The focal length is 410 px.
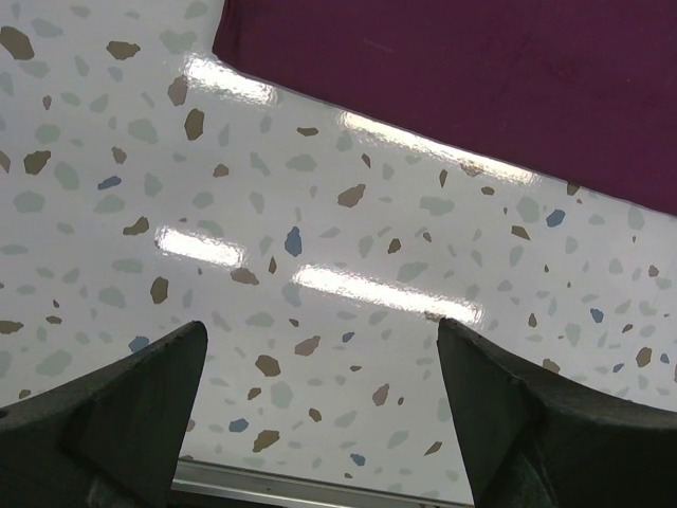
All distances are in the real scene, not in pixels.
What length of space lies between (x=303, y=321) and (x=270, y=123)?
14.4 cm

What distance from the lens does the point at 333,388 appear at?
1.078 ft

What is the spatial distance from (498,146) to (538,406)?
25.3 centimetres

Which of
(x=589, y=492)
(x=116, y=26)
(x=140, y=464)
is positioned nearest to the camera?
(x=589, y=492)

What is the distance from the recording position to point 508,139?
0.959 feet

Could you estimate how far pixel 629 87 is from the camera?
0.290 m

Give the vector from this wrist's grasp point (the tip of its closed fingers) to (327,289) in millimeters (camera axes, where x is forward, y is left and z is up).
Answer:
(161, 5, 1)

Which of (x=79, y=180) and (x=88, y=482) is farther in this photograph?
(x=79, y=180)

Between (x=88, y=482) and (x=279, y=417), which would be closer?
(x=88, y=482)

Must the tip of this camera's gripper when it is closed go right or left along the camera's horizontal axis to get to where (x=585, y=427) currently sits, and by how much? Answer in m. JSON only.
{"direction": "right", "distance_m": 0.044}

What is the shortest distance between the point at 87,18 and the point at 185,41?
0.194 ft

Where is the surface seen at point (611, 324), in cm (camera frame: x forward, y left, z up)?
(34.1, -22.3, -5.6)

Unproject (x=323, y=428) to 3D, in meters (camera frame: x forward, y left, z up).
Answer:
(0.336, 0.018, -0.139)

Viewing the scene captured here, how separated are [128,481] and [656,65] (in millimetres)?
381

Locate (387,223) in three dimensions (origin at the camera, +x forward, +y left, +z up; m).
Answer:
(0.302, -0.031, 0.025)

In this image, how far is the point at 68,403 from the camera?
7.8 centimetres

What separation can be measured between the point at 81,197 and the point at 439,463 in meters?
0.349

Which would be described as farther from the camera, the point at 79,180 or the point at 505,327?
the point at 505,327

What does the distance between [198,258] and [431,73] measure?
20.6 cm

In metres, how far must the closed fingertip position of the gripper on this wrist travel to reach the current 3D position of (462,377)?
0.052

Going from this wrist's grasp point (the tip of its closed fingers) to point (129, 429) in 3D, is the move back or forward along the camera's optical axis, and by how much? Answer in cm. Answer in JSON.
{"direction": "back", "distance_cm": 5.6}

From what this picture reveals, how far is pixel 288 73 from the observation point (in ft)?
0.881

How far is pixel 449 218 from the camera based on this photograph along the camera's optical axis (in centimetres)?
30.6

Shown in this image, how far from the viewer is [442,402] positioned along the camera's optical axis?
34.2cm

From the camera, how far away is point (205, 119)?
272 millimetres

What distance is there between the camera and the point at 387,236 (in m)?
0.304

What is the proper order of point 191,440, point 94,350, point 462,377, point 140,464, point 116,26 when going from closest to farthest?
point 140,464, point 462,377, point 116,26, point 94,350, point 191,440
